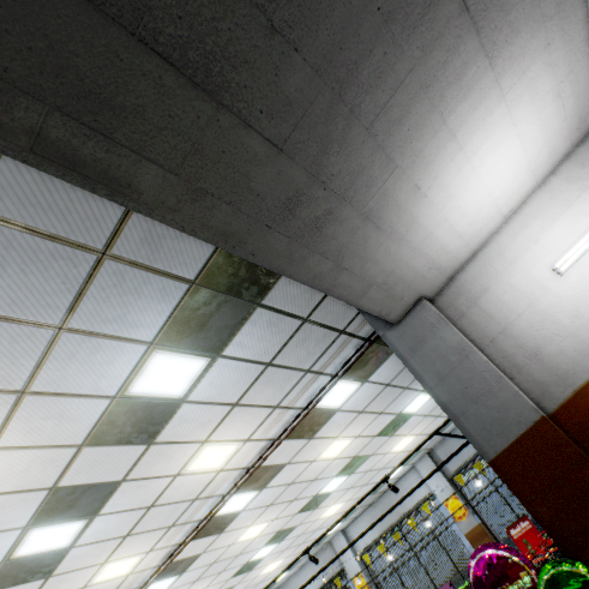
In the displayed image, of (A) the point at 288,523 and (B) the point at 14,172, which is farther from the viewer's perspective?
(A) the point at 288,523

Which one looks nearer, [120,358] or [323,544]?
[120,358]

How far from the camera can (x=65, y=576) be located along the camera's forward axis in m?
6.84

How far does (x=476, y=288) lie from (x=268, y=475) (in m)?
6.21

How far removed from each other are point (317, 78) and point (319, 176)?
24.2 inches

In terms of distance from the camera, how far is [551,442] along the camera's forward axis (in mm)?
3162

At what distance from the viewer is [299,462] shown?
8510 mm

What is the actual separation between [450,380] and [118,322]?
3492mm

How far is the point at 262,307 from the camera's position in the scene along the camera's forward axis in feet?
15.8

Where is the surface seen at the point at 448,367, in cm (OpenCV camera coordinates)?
(168, 80, 399)

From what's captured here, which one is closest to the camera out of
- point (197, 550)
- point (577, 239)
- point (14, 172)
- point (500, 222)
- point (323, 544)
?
point (14, 172)

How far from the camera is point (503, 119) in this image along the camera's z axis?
3.22m

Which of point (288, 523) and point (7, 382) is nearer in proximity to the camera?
point (7, 382)

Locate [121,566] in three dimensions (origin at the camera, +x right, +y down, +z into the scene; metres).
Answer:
(-3.41, 5.46, 7.66)

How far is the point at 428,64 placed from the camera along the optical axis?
2.60m

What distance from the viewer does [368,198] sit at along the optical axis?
10.2 feet

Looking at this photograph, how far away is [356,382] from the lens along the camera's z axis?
730 cm

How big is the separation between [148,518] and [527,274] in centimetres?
729

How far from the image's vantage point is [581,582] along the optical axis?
2414mm

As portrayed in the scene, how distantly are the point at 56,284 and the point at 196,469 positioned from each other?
4.37 meters

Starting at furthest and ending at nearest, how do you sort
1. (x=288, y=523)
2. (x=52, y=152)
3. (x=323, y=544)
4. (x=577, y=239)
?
1. (x=323, y=544)
2. (x=288, y=523)
3. (x=577, y=239)
4. (x=52, y=152)

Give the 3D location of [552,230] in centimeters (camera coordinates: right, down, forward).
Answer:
(274, -66, 387)

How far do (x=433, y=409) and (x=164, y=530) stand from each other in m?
7.47
